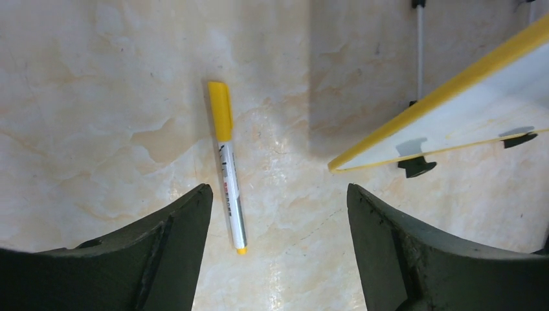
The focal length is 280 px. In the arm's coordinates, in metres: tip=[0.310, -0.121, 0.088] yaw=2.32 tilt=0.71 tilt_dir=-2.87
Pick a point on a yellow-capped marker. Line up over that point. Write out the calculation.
Yellow-capped marker: at (228, 168)
Spot straight below the gripper: (242, 157)
Error right in the image ≈ -0.014 m
Error up in the image ≈ -0.005 m
Image right, in the arm's axes = (cos(yaw), sin(yaw)) = (cos(2.32), sin(2.32)) = (-0.681, 0.732)
Image up, in the arm's axes = (-sin(yaw), cos(yaw)) = (-0.732, -0.681)
Move = error right · image right + error up · image up = -0.014 · (-0.681, 0.732) + (-0.005) · (-0.732, -0.681) = (0.013, -0.007) m
Target = tip + move = (0.310, -0.121) + (0.013, -0.007) = (0.323, -0.128) m
Length of the move = √(0.013² + (-0.007)²) = 0.015 m
Lined up before moving (within 0.02 m)? 0.015 < 0.02, so yes
